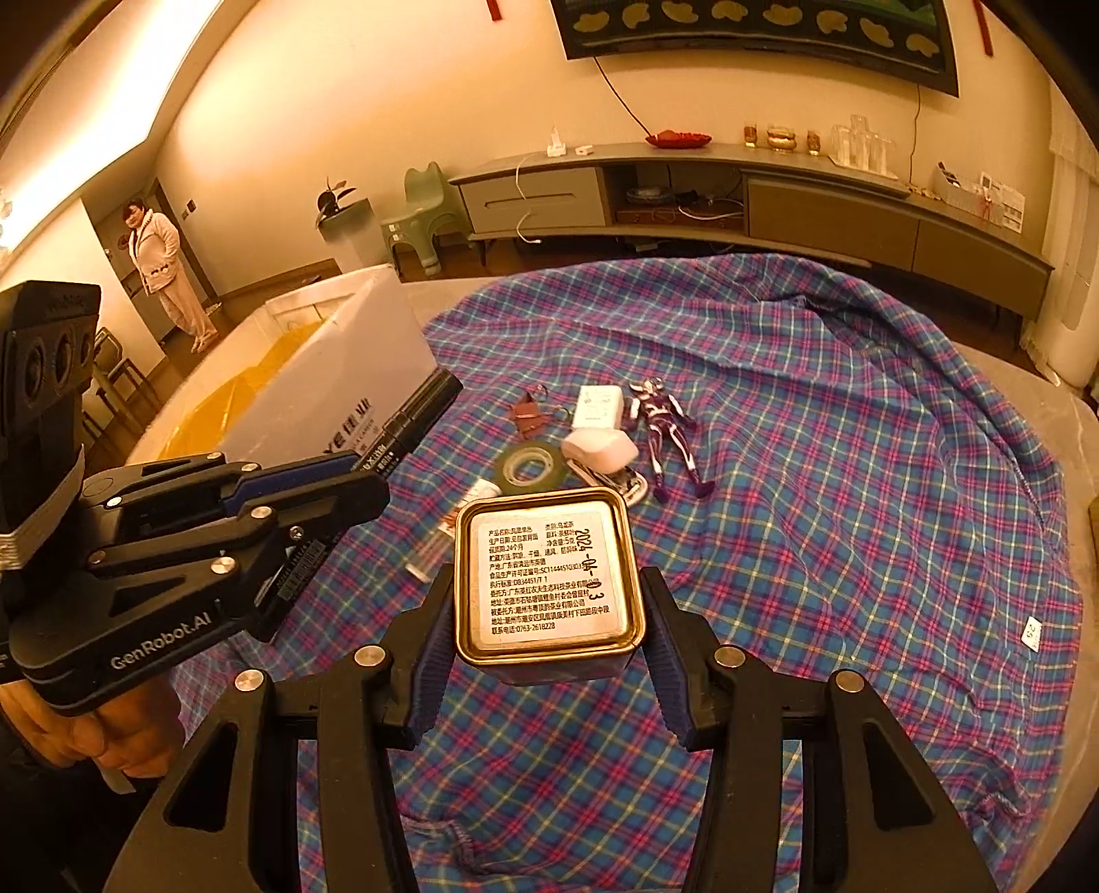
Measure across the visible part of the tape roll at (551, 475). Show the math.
Actual span ≈ 5.0 cm
Edges: (494, 470), (565, 464)
Span in the image = √((565 − 494)² + (470 − 464)²) = 71 px
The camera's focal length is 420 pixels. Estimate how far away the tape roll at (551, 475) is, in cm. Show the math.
Depth = focal length × actual span ÷ span in the image = 420 × 5.0 ÷ 71 = 29.6 cm
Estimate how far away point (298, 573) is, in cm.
13.5
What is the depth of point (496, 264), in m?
1.733
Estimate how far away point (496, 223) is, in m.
1.492
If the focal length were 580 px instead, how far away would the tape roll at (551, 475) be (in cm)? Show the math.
Depth = focal length × actual span ÷ span in the image = 580 × 5.0 ÷ 71 = 40.8 cm
